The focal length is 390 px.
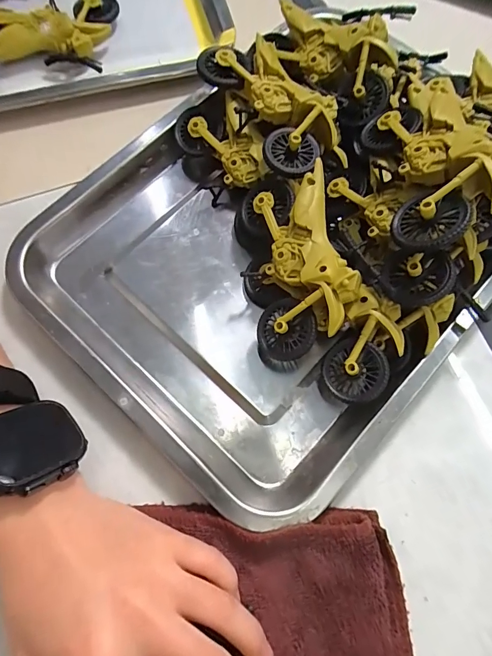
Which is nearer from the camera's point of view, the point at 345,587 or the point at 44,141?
the point at 345,587

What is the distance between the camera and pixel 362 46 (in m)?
0.265

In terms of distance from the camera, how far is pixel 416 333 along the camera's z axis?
239mm

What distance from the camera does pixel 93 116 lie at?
316 mm

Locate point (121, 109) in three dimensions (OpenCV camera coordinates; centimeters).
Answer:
(-10.4, -18.2, 32.2)

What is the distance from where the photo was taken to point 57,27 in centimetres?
30.4

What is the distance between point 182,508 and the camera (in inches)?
8.97

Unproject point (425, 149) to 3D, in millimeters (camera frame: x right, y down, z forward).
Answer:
(102, -101, 218)

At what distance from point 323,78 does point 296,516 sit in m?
0.298

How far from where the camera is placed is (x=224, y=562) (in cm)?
20.2

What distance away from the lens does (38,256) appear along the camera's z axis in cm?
25.9

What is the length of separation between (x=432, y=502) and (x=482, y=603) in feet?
0.182

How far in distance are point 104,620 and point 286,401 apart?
0.472 ft

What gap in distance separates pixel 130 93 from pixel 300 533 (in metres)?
0.341

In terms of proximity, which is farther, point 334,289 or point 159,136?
point 159,136

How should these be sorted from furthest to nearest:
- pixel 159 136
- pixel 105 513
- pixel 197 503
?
1. pixel 159 136
2. pixel 197 503
3. pixel 105 513

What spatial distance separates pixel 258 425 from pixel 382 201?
0.527ft

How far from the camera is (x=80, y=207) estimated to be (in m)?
0.272

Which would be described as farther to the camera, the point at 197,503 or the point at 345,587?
the point at 197,503

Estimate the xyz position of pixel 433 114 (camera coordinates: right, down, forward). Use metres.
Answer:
(0.108, -0.123, 0.222)

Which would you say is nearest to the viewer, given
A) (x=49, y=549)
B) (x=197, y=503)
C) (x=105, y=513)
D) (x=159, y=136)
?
(x=49, y=549)

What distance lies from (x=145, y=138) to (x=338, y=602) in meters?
0.321

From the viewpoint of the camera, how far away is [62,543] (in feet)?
0.609
